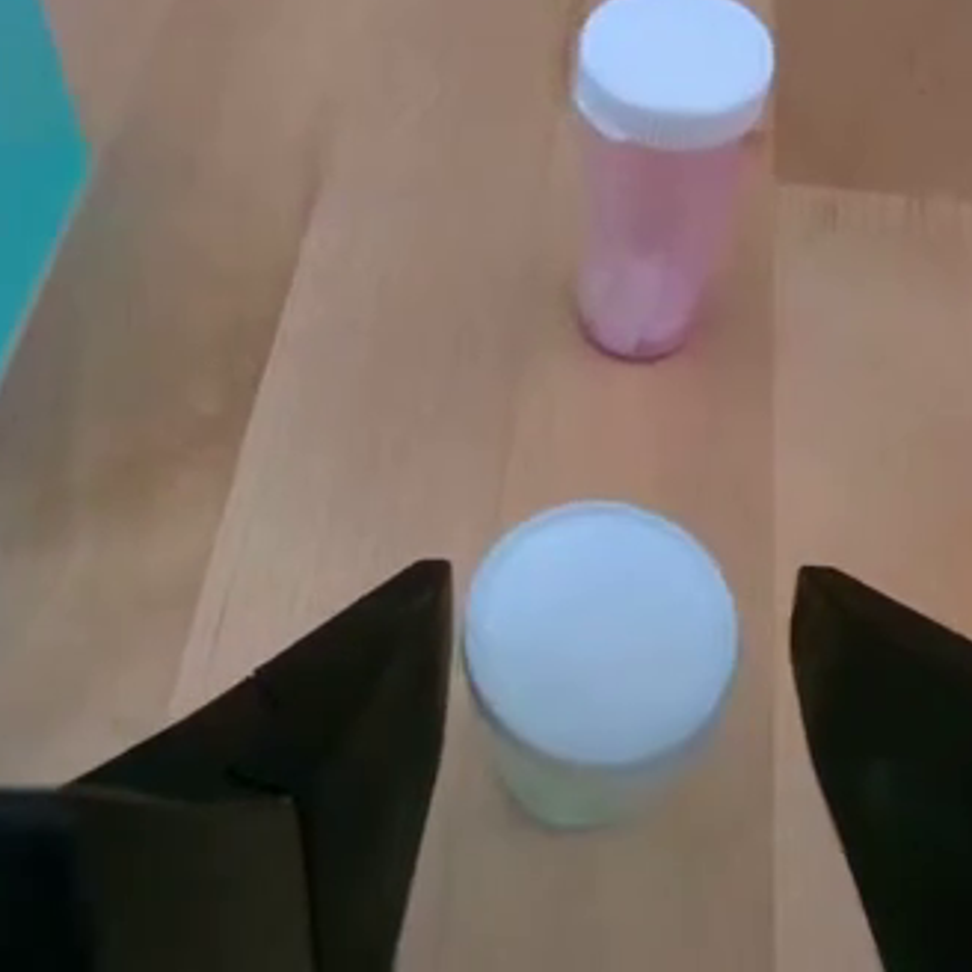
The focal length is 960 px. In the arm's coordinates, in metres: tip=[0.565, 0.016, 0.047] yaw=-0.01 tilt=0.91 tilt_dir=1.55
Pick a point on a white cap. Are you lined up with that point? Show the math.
White cap: at (606, 659)
Spot straight below the gripper: (628, 615)
Error right in the picture ≈ -0.004 m
Error up in the picture ≈ -0.012 m
Picture right, in the arm's axes = (cos(yaw), sin(yaw)) = (cos(-0.01), sin(-0.01)) = (1.000, -0.010)
Picture up, in the arm's axes = (-sin(yaw), cos(yaw)) = (0.010, 1.000)
Move = error right × picture right + error up × picture up = -0.004 × (1.000, -0.010) + (-0.012) × (0.010, 1.000) = (-0.004, -0.012) m
Target = tip + move = (0.565, 0.016) + (-0.004, -0.012) = (0.561, 0.004) m
Distance to move = √((-0.004)² + (-0.012)²) = 0.013 m
Lined up (within 0.02 m)? 0.013 < 0.02, so yes
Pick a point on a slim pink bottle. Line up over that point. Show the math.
Slim pink bottle: at (665, 167)
Spot straight below the gripper: (628, 615)
Error right in the picture ≈ 0.007 m
Error up in the picture ≈ 0.063 m
Picture right, in the arm's axes = (cos(yaw), sin(yaw)) = (cos(-0.01), sin(-0.01)) = (1.000, -0.010)
Picture up, in the arm's axes = (-sin(yaw), cos(yaw)) = (0.010, 1.000)
Move = error right × picture right + error up × picture up = 0.007 × (1.000, -0.010) + 0.063 × (0.010, 1.000) = (0.008, 0.063) m
Target = tip + move = (0.565, 0.016) + (0.008, 0.063) = (0.573, 0.079) m
Distance to move = √(0.008² + 0.063²) = 0.064 m
Lined up to begin with (within 0.02 m)? 0.064 ≥ 0.02, so no
